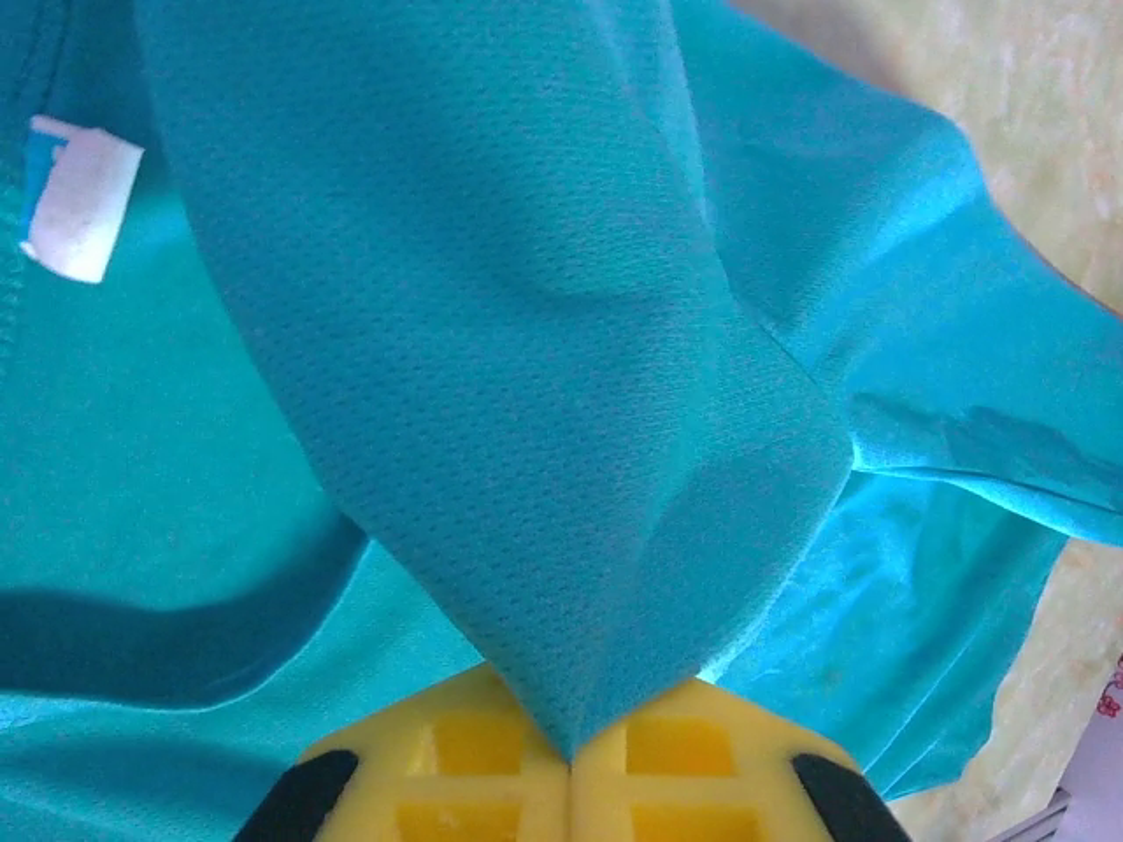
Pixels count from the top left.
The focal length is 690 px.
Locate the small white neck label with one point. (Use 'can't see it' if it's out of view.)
(79, 197)

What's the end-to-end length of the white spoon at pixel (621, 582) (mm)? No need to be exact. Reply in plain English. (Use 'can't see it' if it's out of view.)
can't see it

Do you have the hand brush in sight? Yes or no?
no

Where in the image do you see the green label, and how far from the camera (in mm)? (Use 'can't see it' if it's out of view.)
can't see it

